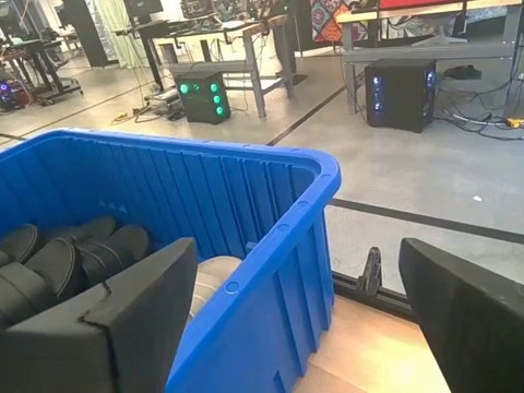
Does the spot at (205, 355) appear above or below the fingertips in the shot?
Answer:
below
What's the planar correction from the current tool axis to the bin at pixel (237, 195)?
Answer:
left 5.4 centimeters, down 10.1 centimeters
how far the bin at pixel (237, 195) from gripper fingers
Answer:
about 33.7 centimeters
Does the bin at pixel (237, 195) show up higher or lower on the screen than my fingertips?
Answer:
higher
